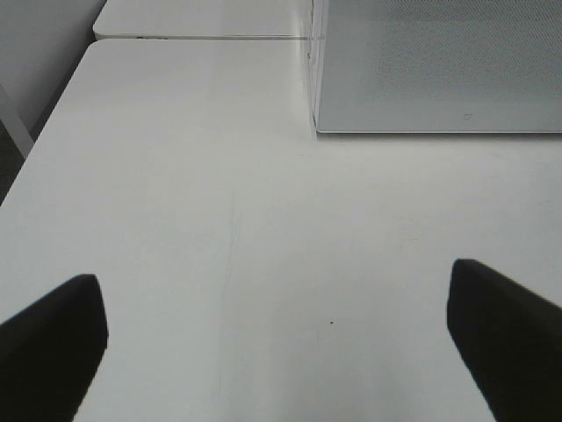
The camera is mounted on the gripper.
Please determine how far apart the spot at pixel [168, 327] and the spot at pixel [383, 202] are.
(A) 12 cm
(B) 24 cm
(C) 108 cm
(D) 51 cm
B
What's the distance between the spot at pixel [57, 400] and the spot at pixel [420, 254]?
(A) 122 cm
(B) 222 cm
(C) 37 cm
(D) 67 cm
C
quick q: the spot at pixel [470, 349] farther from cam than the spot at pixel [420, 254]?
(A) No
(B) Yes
A
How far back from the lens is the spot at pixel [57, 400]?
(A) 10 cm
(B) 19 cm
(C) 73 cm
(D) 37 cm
A
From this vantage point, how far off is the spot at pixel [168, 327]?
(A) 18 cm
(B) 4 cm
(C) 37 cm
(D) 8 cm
C
